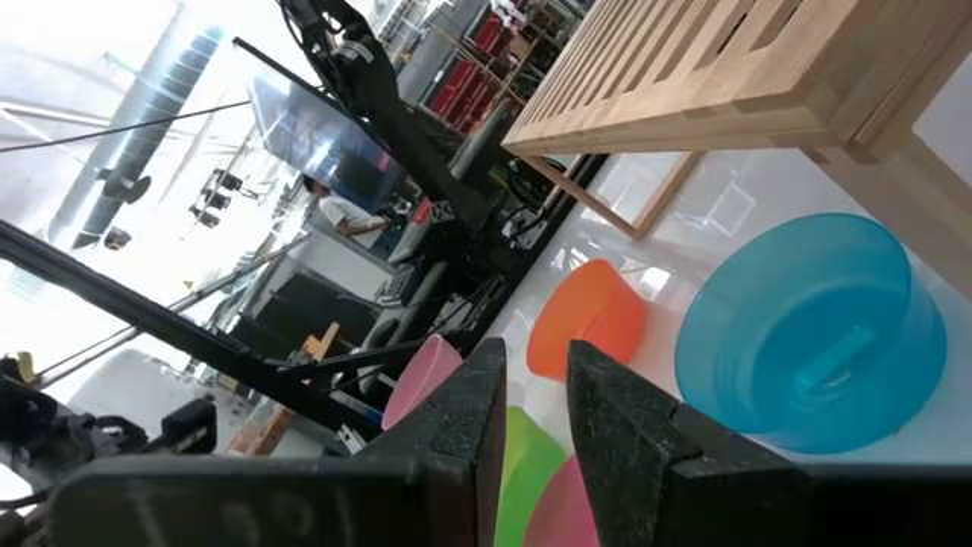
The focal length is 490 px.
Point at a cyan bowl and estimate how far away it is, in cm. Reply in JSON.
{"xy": [805, 342], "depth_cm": 26.9}
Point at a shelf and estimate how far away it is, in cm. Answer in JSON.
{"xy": [729, 76], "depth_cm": 12.7}
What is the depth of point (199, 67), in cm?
317.4
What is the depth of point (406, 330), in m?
1.244
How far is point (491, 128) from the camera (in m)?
1.321
